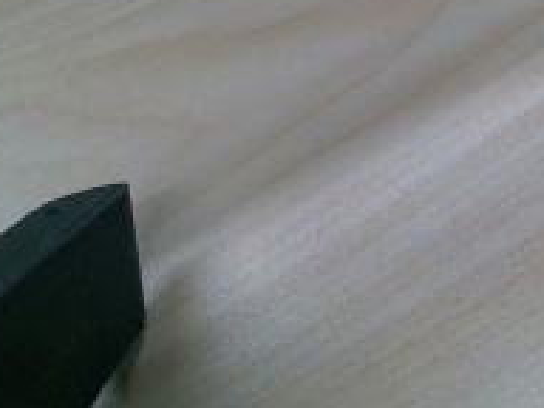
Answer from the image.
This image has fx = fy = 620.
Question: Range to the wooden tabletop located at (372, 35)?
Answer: 15.1 cm

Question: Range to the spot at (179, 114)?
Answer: 14.8 cm

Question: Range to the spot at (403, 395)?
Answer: 11.3 cm

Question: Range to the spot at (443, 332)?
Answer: 11.7 cm

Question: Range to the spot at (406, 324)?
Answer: 11.8 cm

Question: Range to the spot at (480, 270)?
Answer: 12.0 cm

